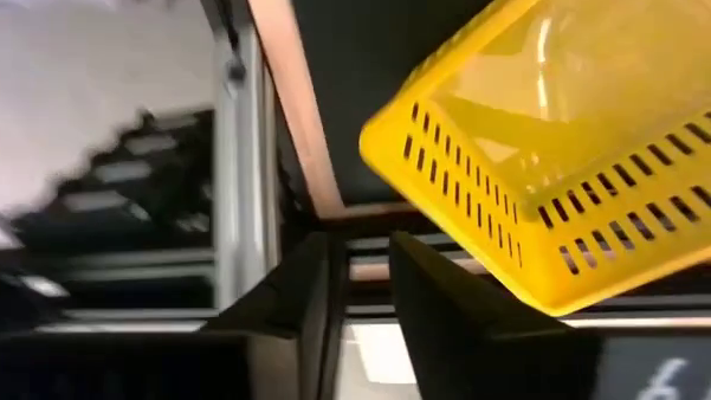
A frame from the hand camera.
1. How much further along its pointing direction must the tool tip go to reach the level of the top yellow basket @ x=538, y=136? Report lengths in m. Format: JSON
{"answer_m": 0.081}
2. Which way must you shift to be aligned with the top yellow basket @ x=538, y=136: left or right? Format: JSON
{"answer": "right"}
